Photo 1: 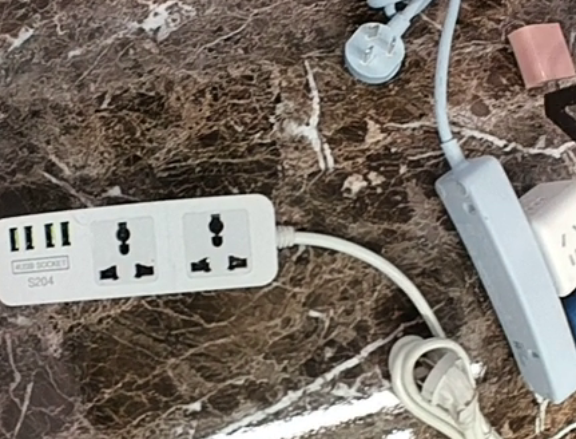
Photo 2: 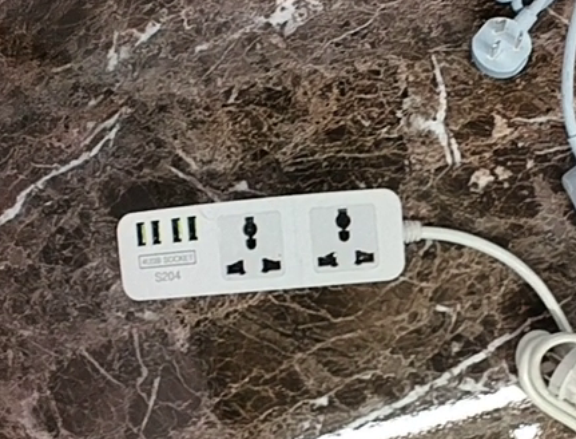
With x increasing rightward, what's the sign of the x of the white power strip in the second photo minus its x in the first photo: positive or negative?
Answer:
Positive
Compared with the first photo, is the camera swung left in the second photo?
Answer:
Yes
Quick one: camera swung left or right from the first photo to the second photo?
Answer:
Left
